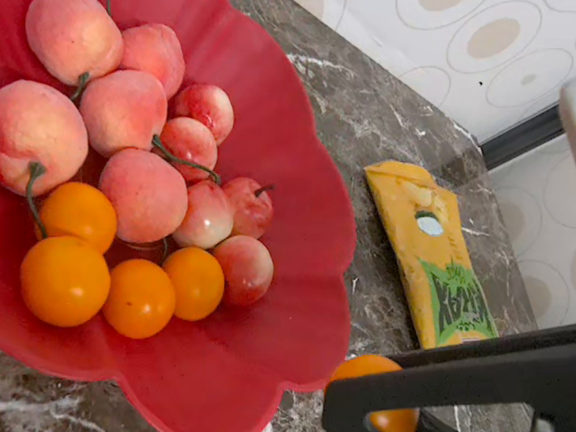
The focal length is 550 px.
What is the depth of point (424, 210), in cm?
50.1
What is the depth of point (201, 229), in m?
0.271
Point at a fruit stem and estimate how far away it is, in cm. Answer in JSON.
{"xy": [34, 166], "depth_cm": 21.3}
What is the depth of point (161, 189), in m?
0.244
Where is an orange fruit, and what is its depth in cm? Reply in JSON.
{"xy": [66, 280], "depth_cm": 20.0}
